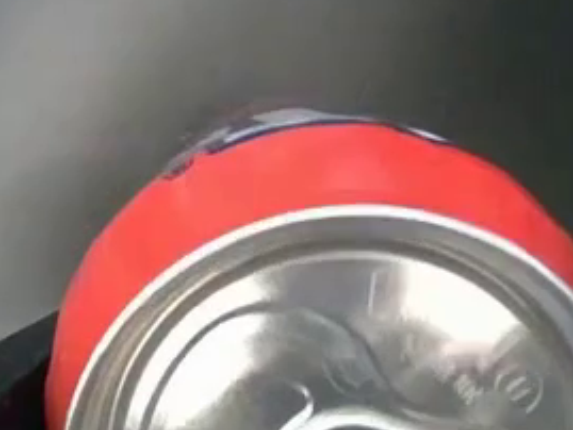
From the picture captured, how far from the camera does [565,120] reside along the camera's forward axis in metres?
0.22

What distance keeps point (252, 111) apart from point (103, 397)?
137 millimetres

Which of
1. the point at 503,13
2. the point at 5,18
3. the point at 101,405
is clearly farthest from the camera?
the point at 503,13

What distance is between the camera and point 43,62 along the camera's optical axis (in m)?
0.19

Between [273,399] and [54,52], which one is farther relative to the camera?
[54,52]

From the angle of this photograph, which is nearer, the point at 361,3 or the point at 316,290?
the point at 316,290

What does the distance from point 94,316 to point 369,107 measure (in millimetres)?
144

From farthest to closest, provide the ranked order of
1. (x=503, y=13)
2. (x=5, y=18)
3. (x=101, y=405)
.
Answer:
(x=503, y=13) > (x=5, y=18) > (x=101, y=405)

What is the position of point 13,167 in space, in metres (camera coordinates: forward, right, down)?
(0.188, -0.076, -0.013)

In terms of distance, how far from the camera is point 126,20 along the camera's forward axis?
0.19 m

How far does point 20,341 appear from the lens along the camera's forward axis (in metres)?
0.09

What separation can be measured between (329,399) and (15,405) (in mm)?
36

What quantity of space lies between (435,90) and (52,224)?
4.68 inches

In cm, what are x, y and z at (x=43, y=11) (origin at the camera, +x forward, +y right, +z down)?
(18.5, -6.6, -5.5)

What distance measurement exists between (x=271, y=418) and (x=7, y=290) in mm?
140

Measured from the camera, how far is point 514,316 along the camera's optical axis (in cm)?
7.3

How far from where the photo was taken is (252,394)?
75mm

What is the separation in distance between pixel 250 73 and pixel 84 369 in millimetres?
140

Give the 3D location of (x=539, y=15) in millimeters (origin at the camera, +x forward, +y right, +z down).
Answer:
(213, 77, -60)

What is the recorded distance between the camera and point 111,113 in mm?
192

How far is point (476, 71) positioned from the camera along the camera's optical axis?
211 mm

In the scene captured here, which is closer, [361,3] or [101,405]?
[101,405]

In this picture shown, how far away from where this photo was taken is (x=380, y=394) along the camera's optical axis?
0.248 ft
